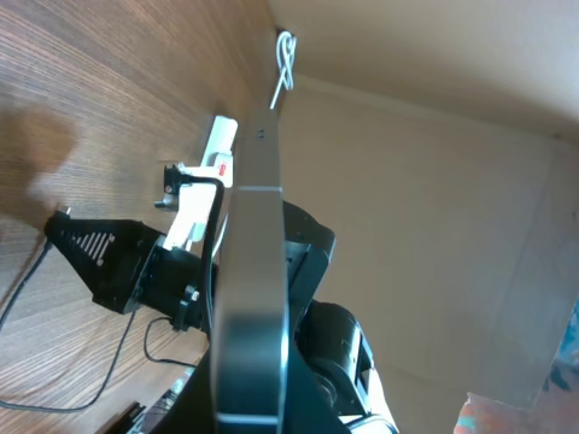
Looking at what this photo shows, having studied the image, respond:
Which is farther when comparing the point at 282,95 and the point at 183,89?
the point at 282,95

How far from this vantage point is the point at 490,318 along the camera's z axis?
93.9 cm

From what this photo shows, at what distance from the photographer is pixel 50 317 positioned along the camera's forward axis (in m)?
0.355

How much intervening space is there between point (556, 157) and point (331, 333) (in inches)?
33.71

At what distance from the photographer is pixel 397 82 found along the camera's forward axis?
0.855m

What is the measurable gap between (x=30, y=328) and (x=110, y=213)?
132 mm

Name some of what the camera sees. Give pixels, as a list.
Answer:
- phone (191, 210)

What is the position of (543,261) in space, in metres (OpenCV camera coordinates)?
(0.567, 0.099, 0.921)

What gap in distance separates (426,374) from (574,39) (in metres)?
0.741

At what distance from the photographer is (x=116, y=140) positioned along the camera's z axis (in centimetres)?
37.3

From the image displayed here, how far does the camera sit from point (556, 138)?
90.7 centimetres

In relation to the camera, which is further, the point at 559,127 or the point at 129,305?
the point at 559,127

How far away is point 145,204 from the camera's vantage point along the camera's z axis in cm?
47.0

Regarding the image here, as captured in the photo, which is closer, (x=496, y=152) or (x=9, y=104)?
(x=9, y=104)

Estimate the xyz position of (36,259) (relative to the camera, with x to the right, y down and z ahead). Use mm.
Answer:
(-216, 37, 316)

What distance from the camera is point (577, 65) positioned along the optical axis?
0.618 meters

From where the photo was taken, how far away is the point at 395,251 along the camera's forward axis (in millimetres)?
962

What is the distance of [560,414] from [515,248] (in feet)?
5.685
